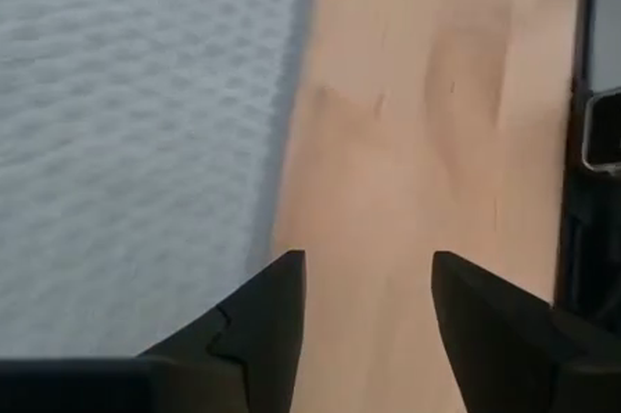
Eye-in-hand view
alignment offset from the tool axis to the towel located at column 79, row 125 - 7.1 cm to the left and 3.5 cm up
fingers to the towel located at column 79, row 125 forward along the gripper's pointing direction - 1.1 cm
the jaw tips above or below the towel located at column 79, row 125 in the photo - below
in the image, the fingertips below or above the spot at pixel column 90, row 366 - above
